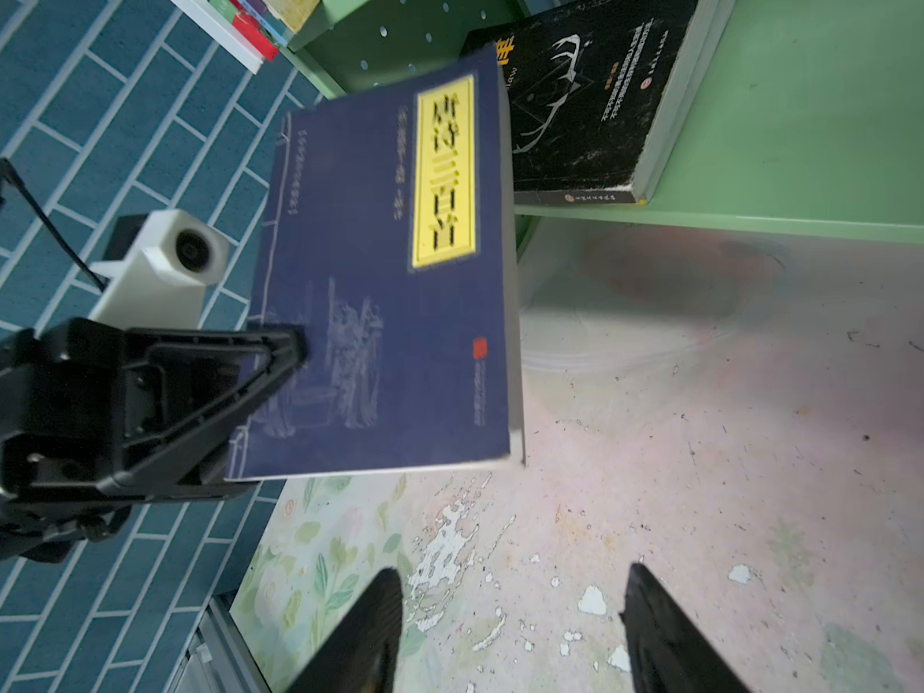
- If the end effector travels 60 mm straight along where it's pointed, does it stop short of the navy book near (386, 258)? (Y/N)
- Y.
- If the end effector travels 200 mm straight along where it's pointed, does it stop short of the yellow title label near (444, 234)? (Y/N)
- N.
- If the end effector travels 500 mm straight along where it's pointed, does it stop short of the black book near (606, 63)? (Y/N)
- N.
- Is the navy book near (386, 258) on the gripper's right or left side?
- Left.
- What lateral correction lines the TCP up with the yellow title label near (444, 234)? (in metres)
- Left 0.024 m.
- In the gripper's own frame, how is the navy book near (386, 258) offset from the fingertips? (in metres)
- Left 0.051 m, up 0.046 m, forward 0.117 m.
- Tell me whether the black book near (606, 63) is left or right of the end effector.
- Right.
